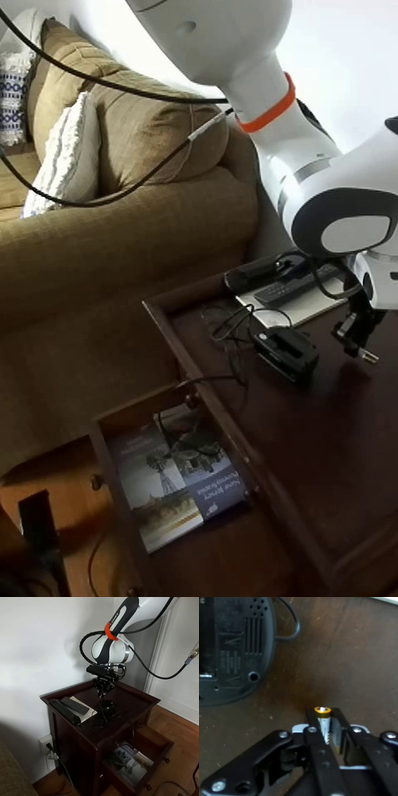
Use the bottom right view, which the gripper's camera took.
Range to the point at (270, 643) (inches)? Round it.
Its depth is about 5 inches.
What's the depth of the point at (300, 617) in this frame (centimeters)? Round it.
Looks like 16 centimeters.
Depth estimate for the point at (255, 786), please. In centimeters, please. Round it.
Depth: 8 centimeters.
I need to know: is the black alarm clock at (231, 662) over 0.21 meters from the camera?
no
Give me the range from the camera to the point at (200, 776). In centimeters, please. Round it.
Around 19 centimeters.
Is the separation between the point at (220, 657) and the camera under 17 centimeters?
yes
